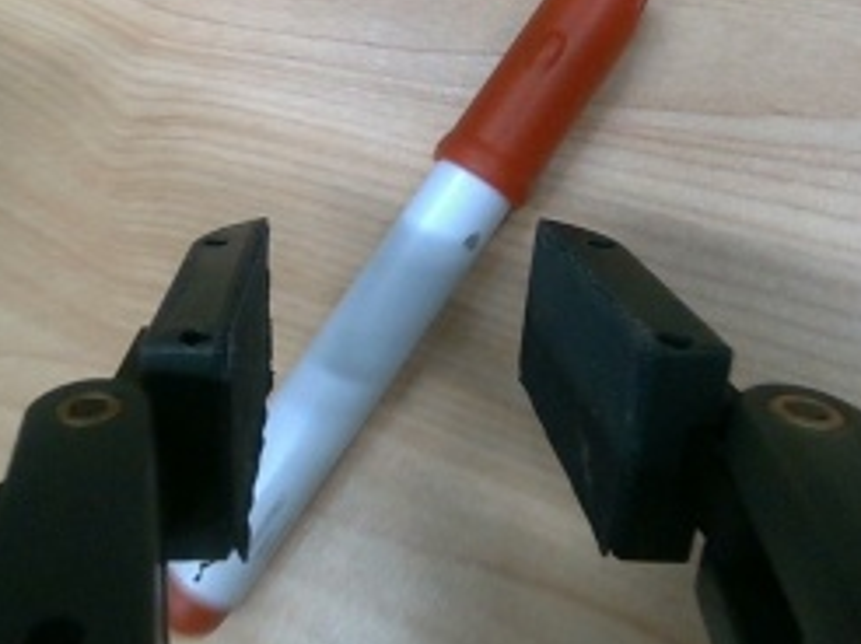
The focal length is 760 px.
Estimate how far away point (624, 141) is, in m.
0.13
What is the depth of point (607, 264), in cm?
8.5
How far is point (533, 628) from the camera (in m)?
0.12
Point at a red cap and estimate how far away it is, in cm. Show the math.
Position in the image: (547, 75)
Endpoints: (516, 39), (593, 88)
Size in pixels = √((593 - 516)² + (88 - 39)²) = 91 px
True size ≈ 1.5 cm
Distance = focal length · true size / size in pixels = 760 · 1.5 / 91 = 12.5 cm
